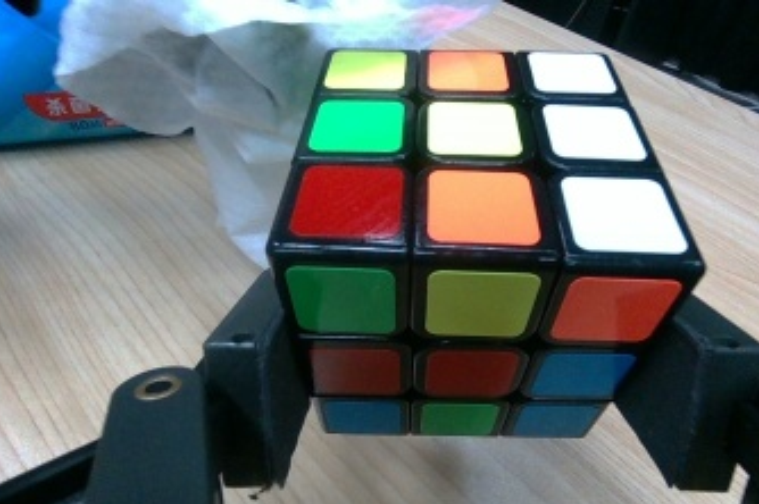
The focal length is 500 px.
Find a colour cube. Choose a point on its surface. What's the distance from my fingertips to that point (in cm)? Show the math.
Where the fingertips would meet: pixel (447, 300), depth ≈ 11.2 cm
Colour cube: pixel (487, 264), depth ≈ 6.5 cm
Ahead = object depth - fingertip depth = 6.5 - 11.2 = -4.7 cm
Right of the fingertips ≈ 0.2 cm
Down from the fingertips ≈ -0.8 cm
Total distance = √(ahead² + right² + down²) = √((-4.7)² + 0.2² + (-0.8)²) = 4.8 cm
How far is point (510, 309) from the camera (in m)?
0.07
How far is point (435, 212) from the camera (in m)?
0.07
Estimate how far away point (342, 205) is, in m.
0.07
